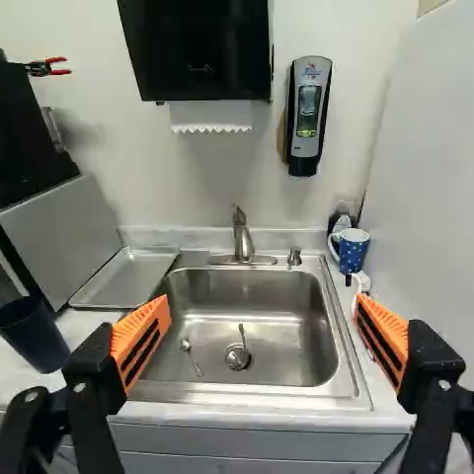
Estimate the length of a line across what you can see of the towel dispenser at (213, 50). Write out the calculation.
True size ~ 29.8 cm
Edges: (128, 50), (272, 50)
Size in the image = 272 - 128 = 144 px
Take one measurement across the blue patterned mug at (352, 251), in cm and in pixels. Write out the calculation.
True size ~ 13.7 cm
Edges: (344, 230), (359, 269)
Size in the image = sqrt((359 - 344)**2 + (269 - 230)**2) = 42 px
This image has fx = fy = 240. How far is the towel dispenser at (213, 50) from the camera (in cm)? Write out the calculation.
Distance = focal length * true size / size in the image = 240 * 29.8 / 144 = 49.7 cm
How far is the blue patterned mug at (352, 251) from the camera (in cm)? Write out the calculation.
Distance = focal length * true size / size in the image = 240 * 13.7 / 42 = 78.3 cm
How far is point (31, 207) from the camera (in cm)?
56.8
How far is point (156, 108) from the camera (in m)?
0.736
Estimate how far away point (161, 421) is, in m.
0.473
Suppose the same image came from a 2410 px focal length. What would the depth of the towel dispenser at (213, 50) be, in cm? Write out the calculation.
Distance = focal length * true size / size in the image = 2410 * 29.8 / 144 = 498.7 cm
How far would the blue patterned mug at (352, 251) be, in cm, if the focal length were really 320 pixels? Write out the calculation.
Distance = focal length * true size / size in the image = 320 * 13.7 / 42 = 104.4 cm
